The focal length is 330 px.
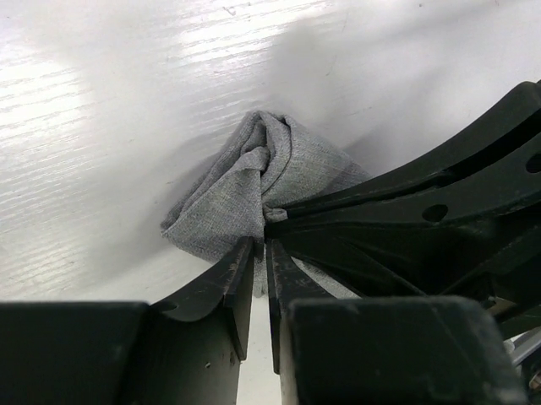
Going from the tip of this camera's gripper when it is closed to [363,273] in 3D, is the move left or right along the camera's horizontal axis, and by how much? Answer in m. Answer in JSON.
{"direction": "right", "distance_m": 0.047}

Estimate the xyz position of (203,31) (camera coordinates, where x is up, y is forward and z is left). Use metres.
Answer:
(0.075, 0.141, 0.030)

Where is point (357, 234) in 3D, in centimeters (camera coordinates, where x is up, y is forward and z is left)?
(-1.1, 13.9, -3.5)

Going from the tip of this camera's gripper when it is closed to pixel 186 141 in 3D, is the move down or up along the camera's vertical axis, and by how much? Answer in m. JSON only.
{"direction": "up", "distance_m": 0.047}

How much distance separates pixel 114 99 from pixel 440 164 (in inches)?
5.24

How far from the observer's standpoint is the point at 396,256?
0.457 ft

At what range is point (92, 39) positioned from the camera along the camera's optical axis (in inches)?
4.95

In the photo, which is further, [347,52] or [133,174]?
[347,52]

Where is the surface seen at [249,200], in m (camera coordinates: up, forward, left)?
(0.003, 0.145, 0.010)

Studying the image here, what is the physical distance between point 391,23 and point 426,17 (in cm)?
2.5

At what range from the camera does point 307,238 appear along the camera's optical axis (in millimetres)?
150

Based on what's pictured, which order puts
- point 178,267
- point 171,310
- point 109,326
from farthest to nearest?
point 178,267 → point 171,310 → point 109,326

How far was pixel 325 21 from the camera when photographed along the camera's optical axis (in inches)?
6.35

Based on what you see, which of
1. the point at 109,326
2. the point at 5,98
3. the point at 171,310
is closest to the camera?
the point at 109,326

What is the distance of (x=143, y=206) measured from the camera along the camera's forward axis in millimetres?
154

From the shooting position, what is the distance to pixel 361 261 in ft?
0.479

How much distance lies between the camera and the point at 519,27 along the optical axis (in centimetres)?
21.7

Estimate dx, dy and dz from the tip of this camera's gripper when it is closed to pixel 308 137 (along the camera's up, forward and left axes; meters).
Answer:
(0.049, 0.004, -0.023)

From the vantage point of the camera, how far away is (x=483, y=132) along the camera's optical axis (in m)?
0.119

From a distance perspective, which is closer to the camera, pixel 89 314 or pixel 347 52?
pixel 89 314

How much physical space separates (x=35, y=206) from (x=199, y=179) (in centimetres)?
6.9

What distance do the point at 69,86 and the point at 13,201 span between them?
0.052 m

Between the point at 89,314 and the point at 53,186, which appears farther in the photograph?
the point at 53,186

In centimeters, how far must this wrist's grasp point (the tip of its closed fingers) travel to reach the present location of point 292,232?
1.5

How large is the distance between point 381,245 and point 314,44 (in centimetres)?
10.3

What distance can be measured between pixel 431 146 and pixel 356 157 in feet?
0.202

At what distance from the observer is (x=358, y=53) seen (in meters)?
0.174
